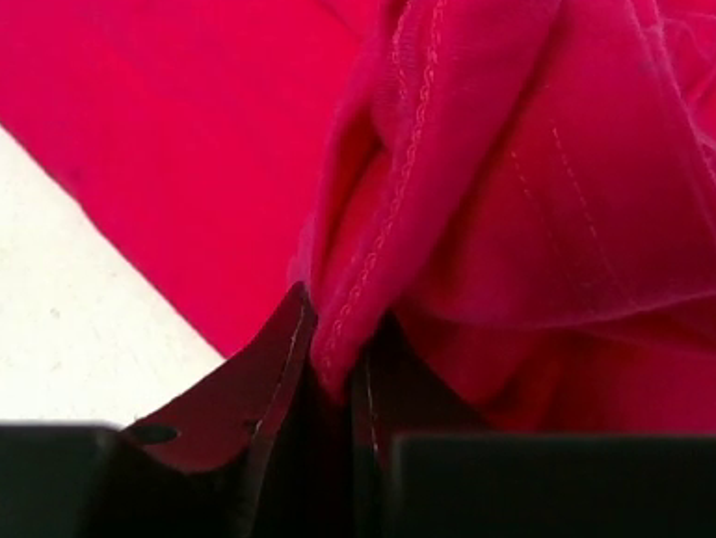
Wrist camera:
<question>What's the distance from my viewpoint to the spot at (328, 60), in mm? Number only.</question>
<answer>211</answer>
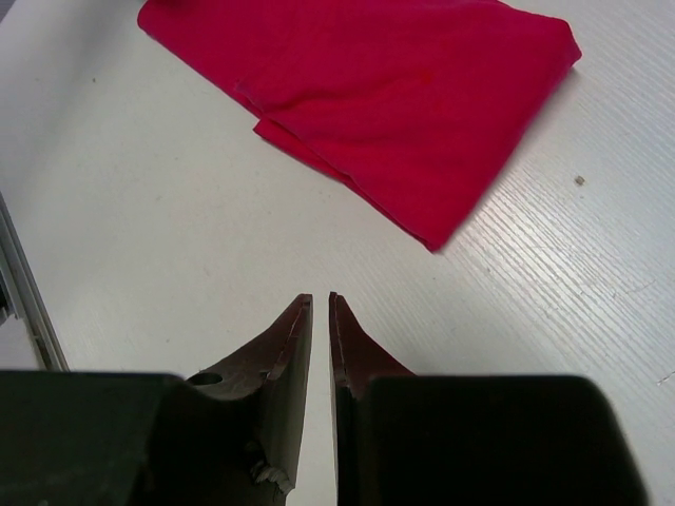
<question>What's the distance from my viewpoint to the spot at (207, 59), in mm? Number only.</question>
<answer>411</answer>
